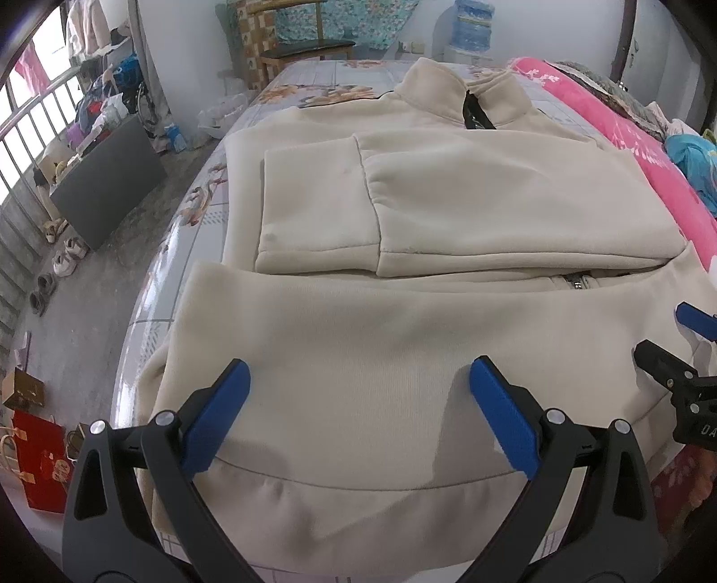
**Please report the distance between the lens and point (275, 514). (Unit: cm)**
8.1 cm

**How far away from the viewer does point (589, 257) sit, in cm?**
12.8 cm

**I want to know how far point (558, 254) is from the camera. (Unit: cm)**
12.8 cm

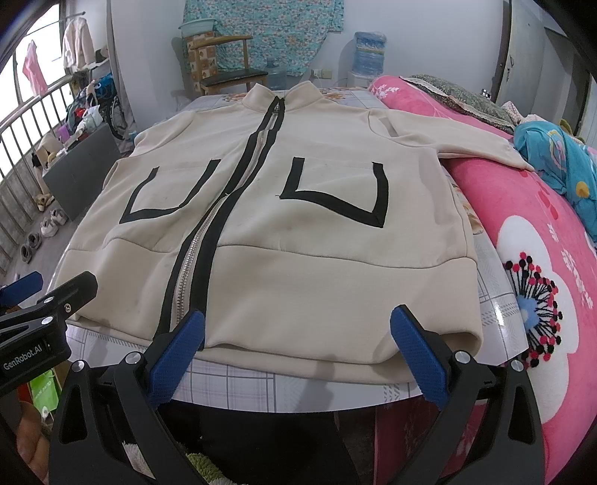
**Please report the distance between the lens and point (337, 96). (Unit: cm)**
53.8 cm

**How far away from the viewer does point (435, 294) sit, in cm?**
15.7 cm

**I want to know how far point (371, 402) is from the camera. (Unit: cm)**
13.2 cm

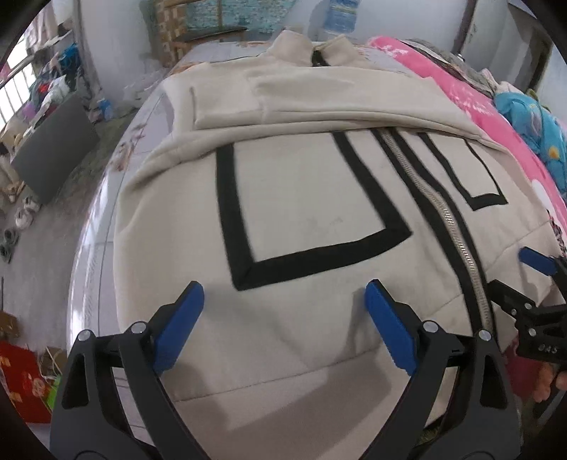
**Please report the distance between the lens and point (290, 72). (Unit: cm)**
24.6 cm

**How far away from the viewer does point (242, 250) sit, in cm?**
12.6 cm

**I want to know how far point (414, 154) is from the camera. (Unit: cm)**
19.1 cm

